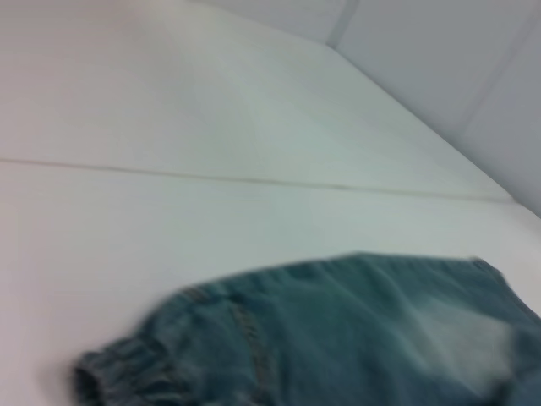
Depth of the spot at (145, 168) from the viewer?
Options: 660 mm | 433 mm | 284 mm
433 mm
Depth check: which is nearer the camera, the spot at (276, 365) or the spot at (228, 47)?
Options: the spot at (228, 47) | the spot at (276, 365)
the spot at (276, 365)
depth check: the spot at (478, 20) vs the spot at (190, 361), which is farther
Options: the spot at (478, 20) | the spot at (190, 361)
the spot at (478, 20)
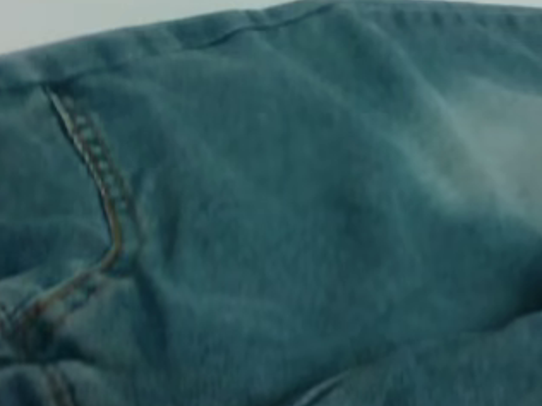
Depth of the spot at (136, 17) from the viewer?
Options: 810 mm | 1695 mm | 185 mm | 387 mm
387 mm
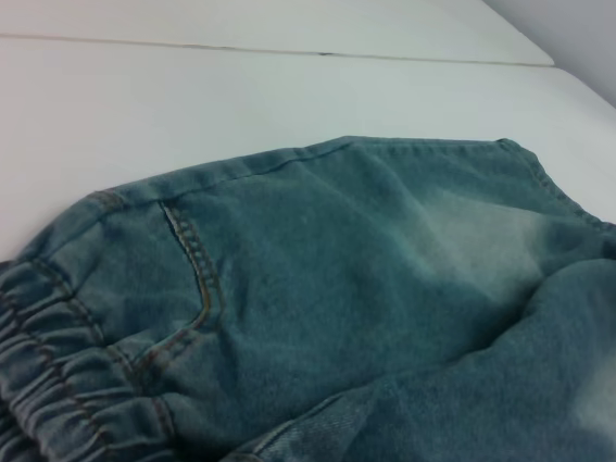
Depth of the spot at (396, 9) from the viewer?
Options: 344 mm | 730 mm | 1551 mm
730 mm
